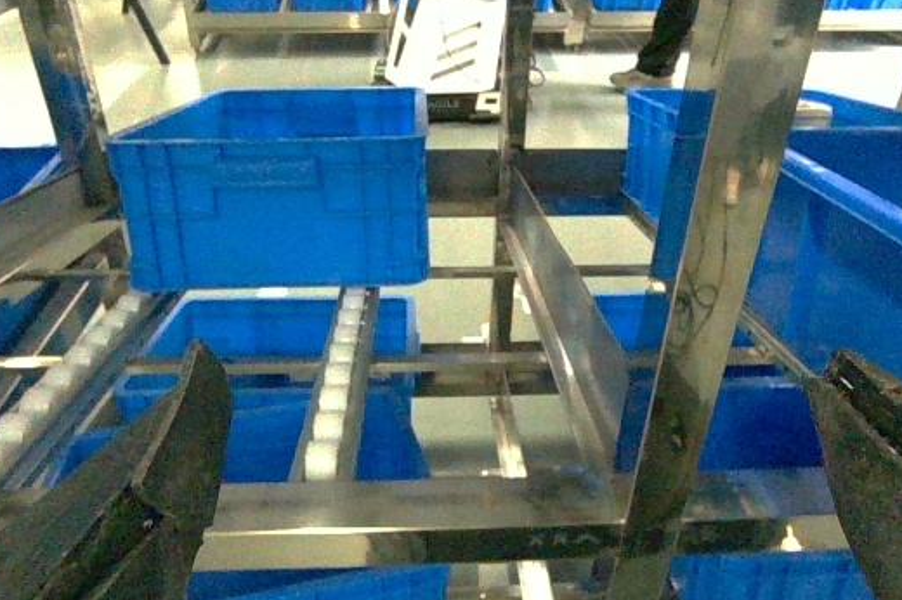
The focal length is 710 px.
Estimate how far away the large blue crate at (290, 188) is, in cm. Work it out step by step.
Actual span ≈ 30.2 cm
Edge pixels: (121, 192), (425, 185)
Apparent span = √((425 − 121)² + (192 − 185)²) = 304 px
Depth = focal length × actual span ÷ apparent span = 710 × 30.2 ÷ 304 = 70.5 cm
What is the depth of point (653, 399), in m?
0.390
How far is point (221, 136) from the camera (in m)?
1.063
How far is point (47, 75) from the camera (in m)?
1.005
